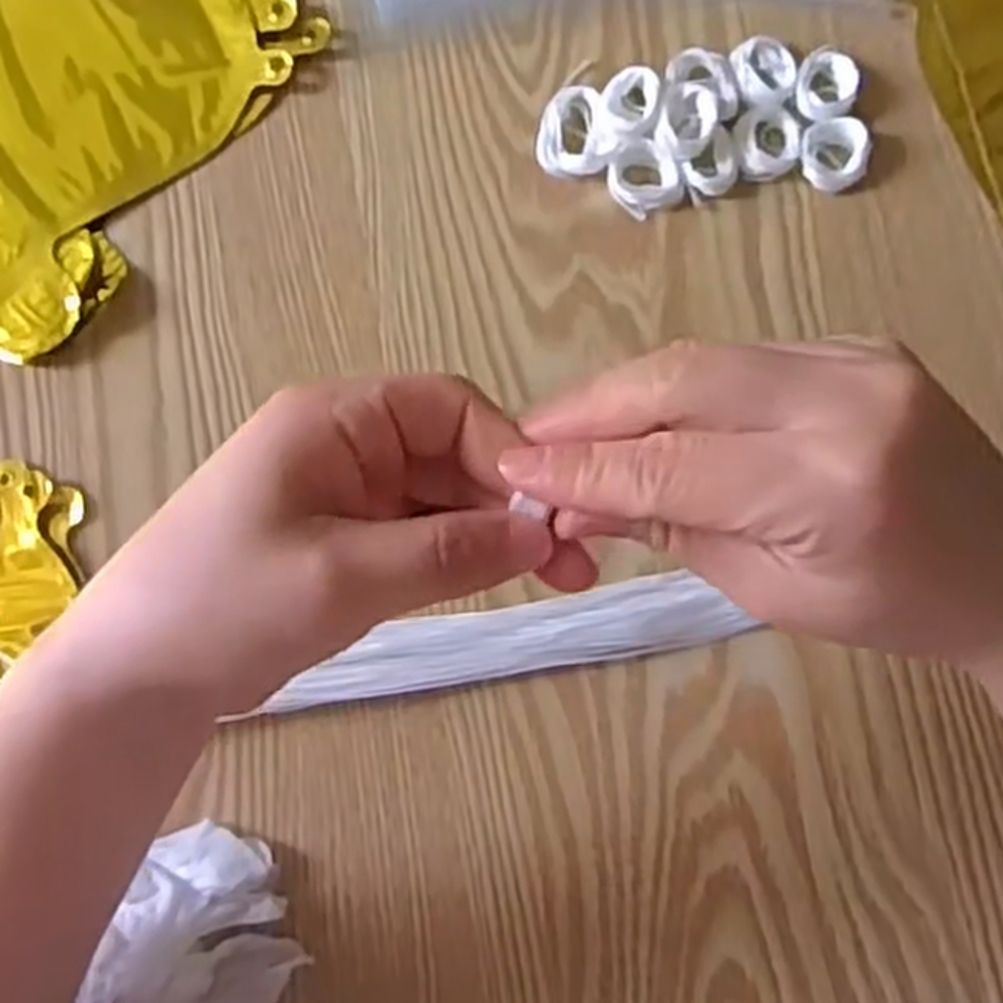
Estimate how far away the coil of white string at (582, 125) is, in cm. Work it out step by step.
Edge pixels: (578, 84), (578, 178)
Physical size ≈ 3.7 cm
Apparent size = 178 − 84 = 94 px
Focal length ≈ 1130 px
Depth = focal length × physical size / apparent size = 1130 × 3.7 / 94 = 44.5 cm
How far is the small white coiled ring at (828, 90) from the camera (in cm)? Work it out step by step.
Edge pixels: (827, 48), (827, 120)
Physical size ≈ 2.8 cm
Apparent size = 120 − 48 = 72 px
Depth = focal length × physical size / apparent size = 1130 × 2.8 / 72 = 43.9 cm
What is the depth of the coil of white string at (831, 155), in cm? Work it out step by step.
Edge pixels: (836, 117), (835, 194)
Physical size ≈ 3.0 cm
Apparent size = √((836 − 835)² + (194 − 117)²) = 77 px
Depth = focal length × physical size / apparent size = 1130 × 3.0 / 77 = 44.0 cm
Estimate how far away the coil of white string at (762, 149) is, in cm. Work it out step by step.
Edge pixels: (766, 107), (766, 182)
Physical size ≈ 2.9 cm
Apparent size = 182 − 107 = 75 px
Depth = focal length × physical size / apparent size = 1130 × 2.9 / 75 = 43.7 cm
